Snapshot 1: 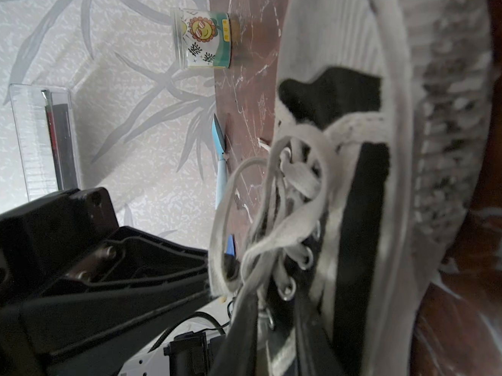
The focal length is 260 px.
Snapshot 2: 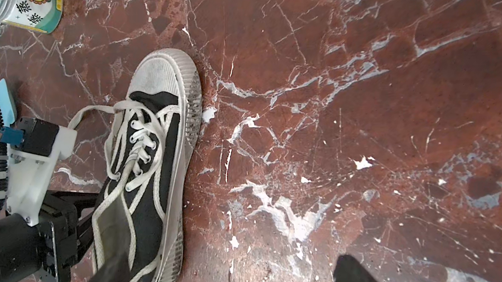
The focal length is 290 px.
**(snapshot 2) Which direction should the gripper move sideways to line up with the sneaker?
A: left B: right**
A

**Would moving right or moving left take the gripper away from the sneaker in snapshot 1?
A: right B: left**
B

